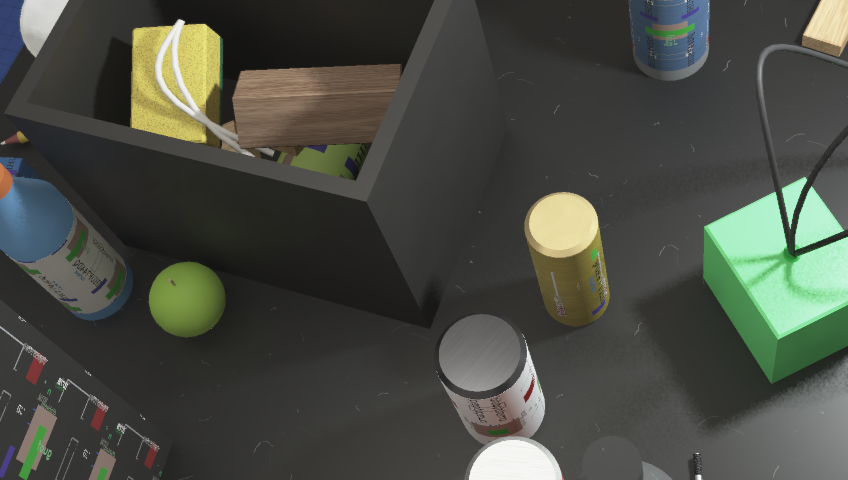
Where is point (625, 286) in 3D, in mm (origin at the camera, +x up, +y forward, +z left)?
(-38, 989, -163)

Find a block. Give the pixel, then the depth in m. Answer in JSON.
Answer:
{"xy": [313, 105], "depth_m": 0.927}

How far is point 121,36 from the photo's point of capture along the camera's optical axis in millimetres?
1004

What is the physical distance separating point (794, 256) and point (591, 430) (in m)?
0.204

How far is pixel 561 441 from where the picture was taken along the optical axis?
94.1 centimetres

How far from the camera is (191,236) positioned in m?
1.013

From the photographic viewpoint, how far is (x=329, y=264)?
0.953 m

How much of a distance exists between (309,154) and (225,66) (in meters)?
0.174

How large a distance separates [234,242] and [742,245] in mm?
397

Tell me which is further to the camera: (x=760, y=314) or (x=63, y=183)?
(x=63, y=183)

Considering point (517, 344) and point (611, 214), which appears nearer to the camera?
point (517, 344)

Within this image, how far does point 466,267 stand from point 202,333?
228 mm

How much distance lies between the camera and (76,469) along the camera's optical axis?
870 mm

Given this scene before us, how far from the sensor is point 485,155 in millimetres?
1037

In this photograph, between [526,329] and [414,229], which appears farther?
[526,329]

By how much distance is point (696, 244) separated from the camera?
99.3cm

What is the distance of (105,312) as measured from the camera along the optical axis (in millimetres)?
1066

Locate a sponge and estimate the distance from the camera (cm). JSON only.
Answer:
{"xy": [195, 78], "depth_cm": 96.0}

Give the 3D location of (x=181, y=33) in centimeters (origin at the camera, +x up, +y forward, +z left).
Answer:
(16.3, 96.7, 19.2)
